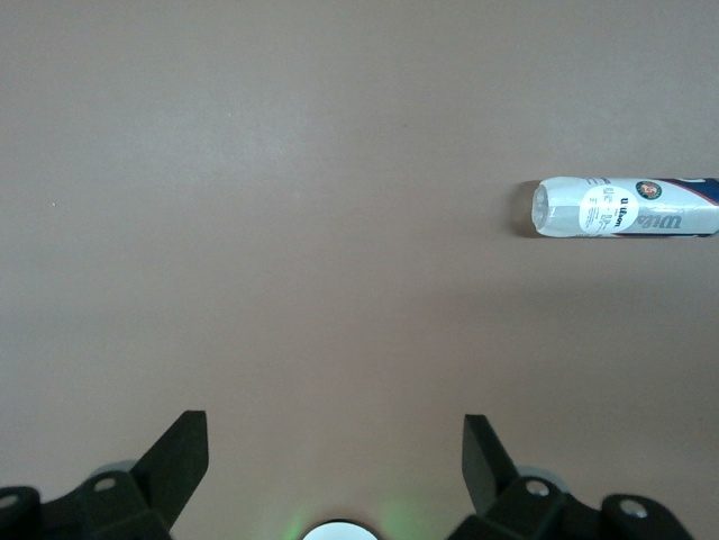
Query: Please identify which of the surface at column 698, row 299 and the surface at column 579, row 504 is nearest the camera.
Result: the surface at column 579, row 504
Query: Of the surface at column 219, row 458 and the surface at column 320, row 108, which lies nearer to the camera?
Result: the surface at column 320, row 108
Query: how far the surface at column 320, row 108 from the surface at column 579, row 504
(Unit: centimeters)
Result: 55.4 centimetres
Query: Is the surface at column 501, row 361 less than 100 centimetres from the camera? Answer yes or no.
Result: yes
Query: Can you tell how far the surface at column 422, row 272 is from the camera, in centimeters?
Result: 61.5 centimetres
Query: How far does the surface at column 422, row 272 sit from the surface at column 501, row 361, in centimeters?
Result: 17.8 centimetres
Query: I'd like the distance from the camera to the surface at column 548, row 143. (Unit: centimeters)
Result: 57.0 centimetres
